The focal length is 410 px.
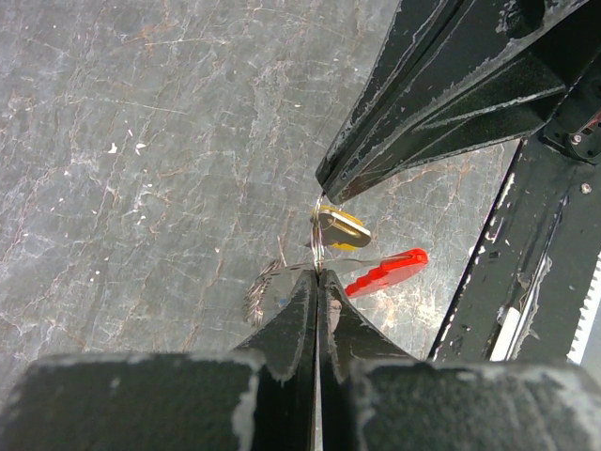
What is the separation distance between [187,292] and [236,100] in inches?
7.76

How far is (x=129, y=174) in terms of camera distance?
15.26 inches

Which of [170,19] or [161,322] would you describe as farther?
[170,19]

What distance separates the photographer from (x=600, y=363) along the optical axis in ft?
1.175

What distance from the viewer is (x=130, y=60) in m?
0.422

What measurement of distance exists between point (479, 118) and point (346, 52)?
34.1 centimetres

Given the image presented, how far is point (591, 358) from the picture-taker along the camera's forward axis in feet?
1.178

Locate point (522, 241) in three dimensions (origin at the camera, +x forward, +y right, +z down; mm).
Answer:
(390, 221, 16)

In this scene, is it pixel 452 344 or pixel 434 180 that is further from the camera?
pixel 434 180

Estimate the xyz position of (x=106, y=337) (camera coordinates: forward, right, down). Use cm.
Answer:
(34.6, -16.1, 9.4)

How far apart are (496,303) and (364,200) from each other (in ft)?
0.518

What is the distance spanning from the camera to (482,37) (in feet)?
0.309

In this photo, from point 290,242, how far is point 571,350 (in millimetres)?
280

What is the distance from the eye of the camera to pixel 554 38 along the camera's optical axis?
11.0 cm

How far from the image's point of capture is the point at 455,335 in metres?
0.361

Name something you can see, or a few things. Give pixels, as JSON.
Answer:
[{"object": "yellow-capped key", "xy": [344, 228]}]

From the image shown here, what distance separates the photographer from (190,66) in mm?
424

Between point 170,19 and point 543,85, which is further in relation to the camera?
point 170,19
